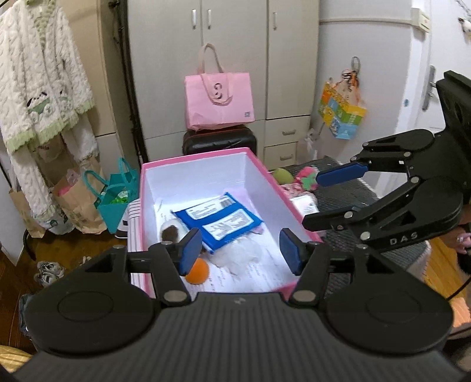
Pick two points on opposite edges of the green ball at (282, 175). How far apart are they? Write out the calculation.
Physical span: about 4.2 cm
Opposite edges: (277, 168), (288, 183)
Apparent span = sqrt((288 - 277)^2 + (183 - 168)^2) = 19 px
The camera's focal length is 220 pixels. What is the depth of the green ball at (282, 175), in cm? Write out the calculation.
Distance from the camera = focal length * physical span / apparent span = 220 * 4.2 / 19 = 48.6 cm
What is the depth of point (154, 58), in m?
0.868
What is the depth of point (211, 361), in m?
0.035
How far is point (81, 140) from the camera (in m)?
0.946
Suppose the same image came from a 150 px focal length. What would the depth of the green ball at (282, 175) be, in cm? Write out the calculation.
Distance from the camera = focal length * physical span / apparent span = 150 * 4.2 / 19 = 33.2 cm
